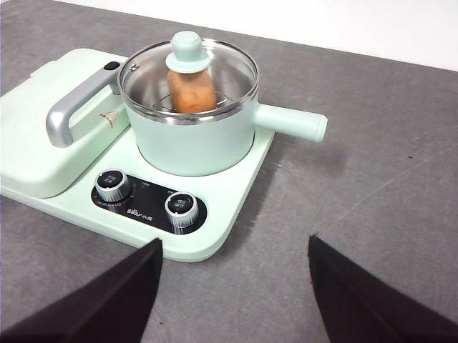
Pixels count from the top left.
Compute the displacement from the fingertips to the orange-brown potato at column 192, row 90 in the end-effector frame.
4.8 cm left; 2.5 cm up; 26.6 cm forward.
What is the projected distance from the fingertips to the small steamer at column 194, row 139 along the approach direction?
Approximately 22.2 cm.
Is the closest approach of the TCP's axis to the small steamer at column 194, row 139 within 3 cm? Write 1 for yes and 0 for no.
0
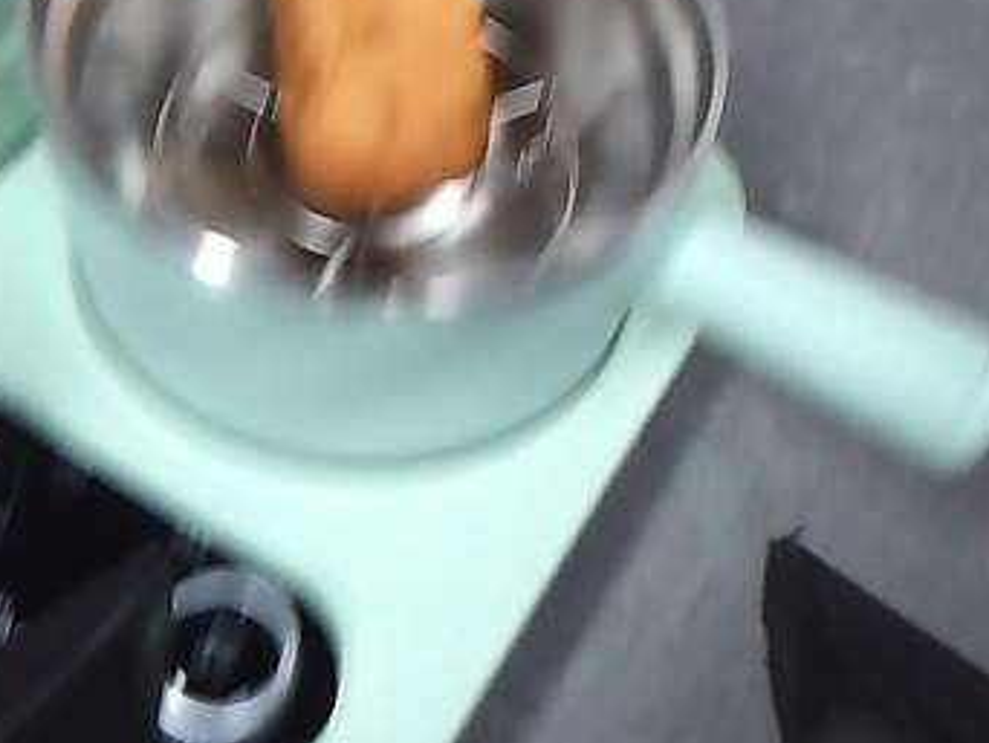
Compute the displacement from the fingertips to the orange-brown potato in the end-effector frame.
2.1 cm left; 1.4 cm up; 18.2 cm forward.
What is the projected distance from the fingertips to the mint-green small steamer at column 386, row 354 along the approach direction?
Approximately 14.2 cm.
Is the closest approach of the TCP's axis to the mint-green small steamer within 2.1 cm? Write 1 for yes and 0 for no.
0
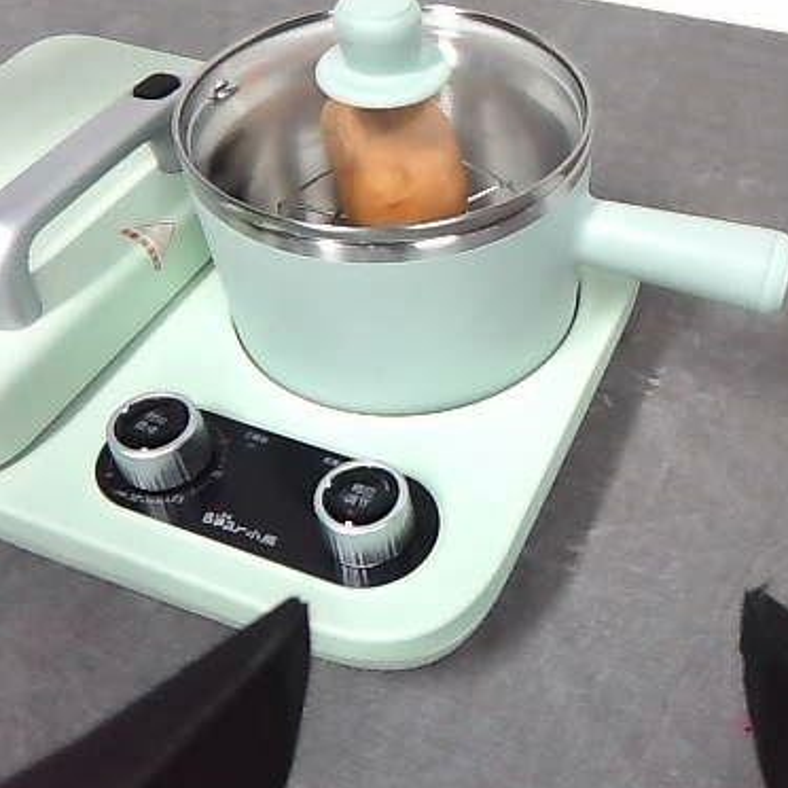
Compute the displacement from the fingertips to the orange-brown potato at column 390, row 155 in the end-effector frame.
5.0 cm left; 2.7 cm up; 26.5 cm forward.
